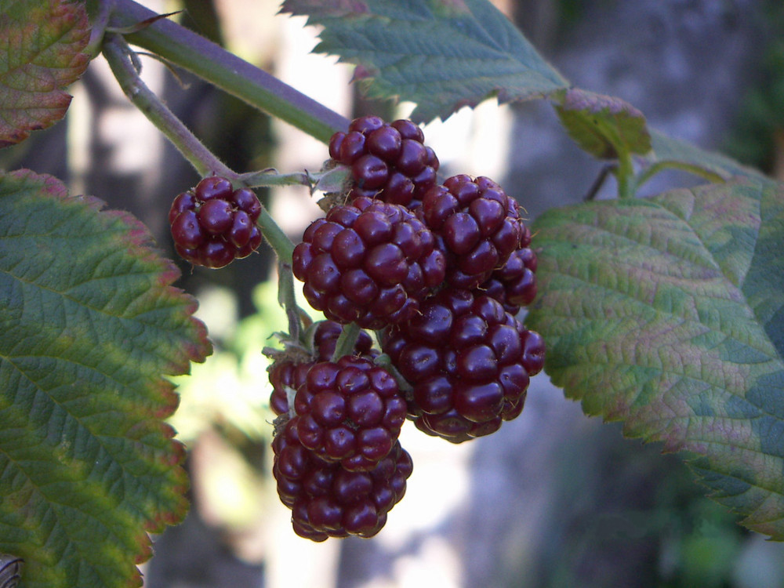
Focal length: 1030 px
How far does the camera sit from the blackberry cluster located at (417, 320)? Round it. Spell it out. fourteen centimetres
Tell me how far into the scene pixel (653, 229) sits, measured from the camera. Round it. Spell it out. eighteen centimetres
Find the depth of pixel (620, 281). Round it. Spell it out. seventeen centimetres
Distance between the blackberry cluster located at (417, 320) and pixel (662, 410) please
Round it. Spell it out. four centimetres
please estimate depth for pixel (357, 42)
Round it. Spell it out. nineteen centimetres
